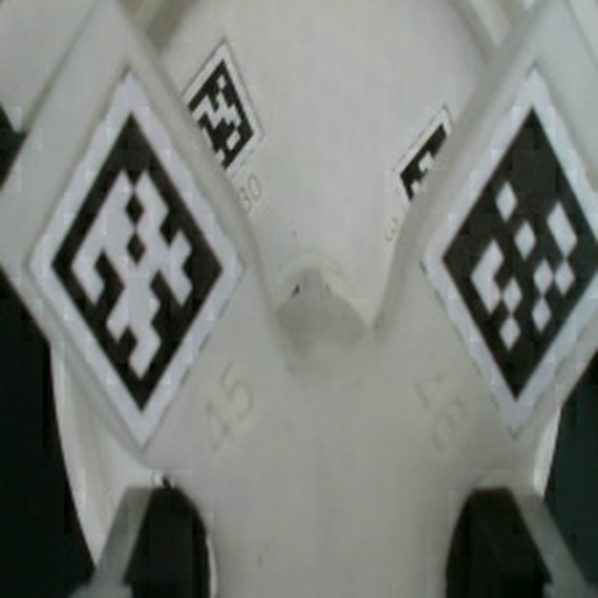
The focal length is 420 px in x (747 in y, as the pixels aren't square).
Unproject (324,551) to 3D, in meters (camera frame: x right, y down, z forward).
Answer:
(0.003, 0.022, 0.065)

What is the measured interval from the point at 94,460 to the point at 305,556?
0.146 meters

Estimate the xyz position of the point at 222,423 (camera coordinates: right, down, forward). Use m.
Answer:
(-0.012, 0.010, 0.061)

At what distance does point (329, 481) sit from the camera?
2.50 inches

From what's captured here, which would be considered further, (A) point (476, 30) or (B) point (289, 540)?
(A) point (476, 30)

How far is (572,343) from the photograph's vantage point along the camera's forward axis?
6.1 cm

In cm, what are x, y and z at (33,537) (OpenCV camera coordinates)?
(-12.6, 6.4, 19.7)

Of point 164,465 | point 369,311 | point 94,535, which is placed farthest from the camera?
point 94,535

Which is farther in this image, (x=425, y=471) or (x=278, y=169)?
(x=278, y=169)

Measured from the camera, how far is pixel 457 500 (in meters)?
0.065

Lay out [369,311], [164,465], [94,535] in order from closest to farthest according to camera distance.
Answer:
[164,465] < [369,311] < [94,535]

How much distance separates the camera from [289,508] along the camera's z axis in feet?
0.209

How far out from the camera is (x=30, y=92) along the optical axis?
0.492 ft

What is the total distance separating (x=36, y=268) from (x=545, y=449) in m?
0.190

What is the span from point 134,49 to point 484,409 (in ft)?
0.183

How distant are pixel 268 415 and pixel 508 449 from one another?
0.118 feet

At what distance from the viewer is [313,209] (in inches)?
6.54

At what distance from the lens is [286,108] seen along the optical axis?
174 mm

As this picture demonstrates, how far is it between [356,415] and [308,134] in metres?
0.122

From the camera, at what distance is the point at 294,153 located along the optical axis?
17.5cm

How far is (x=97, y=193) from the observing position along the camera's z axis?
0.055 meters

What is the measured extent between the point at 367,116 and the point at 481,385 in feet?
0.403

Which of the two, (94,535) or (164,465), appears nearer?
(164,465)
